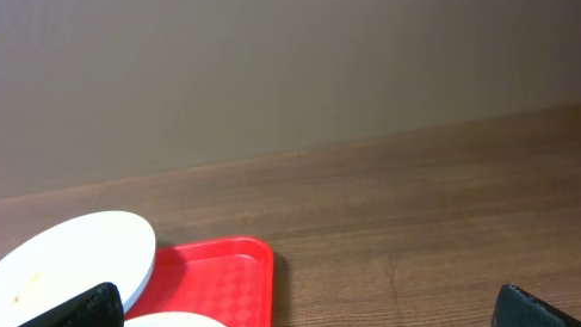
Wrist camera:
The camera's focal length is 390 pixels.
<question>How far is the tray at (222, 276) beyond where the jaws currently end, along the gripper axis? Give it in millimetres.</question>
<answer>228 millimetres.</answer>
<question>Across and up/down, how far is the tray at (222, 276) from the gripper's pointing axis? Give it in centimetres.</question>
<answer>Left 8.6 centimetres; down 19.2 centimetres.</answer>
